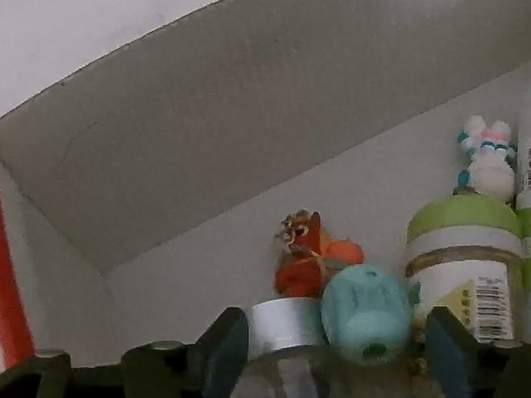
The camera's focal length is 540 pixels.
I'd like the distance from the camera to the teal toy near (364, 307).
15.4 centimetres
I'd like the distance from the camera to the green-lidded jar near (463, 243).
19.0 centimetres
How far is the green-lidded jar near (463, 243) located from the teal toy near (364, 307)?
5.4 centimetres
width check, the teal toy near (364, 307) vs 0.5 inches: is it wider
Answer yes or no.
yes
